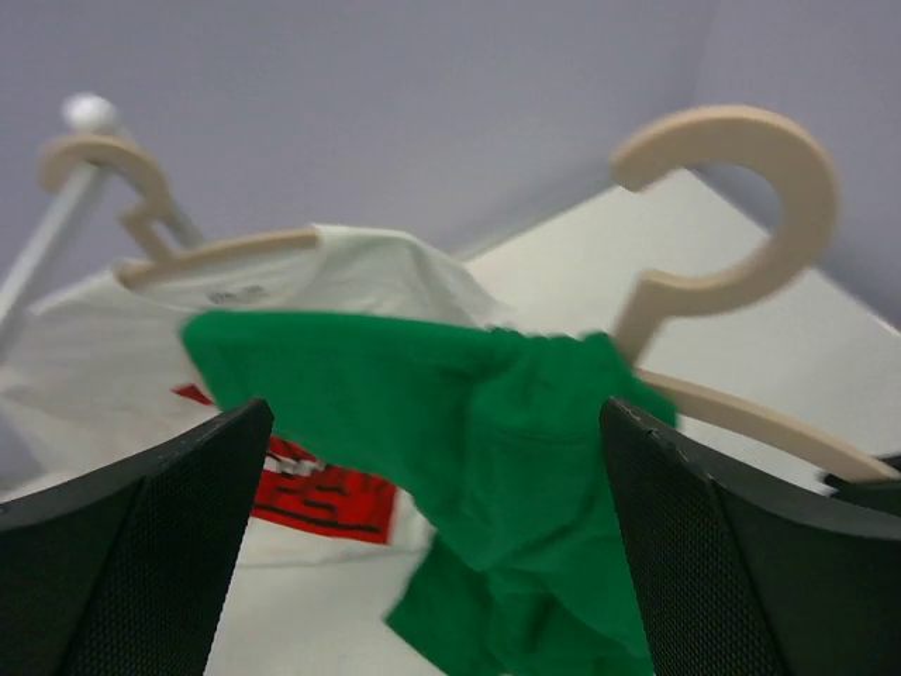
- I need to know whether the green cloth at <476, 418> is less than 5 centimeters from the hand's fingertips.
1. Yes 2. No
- 2.
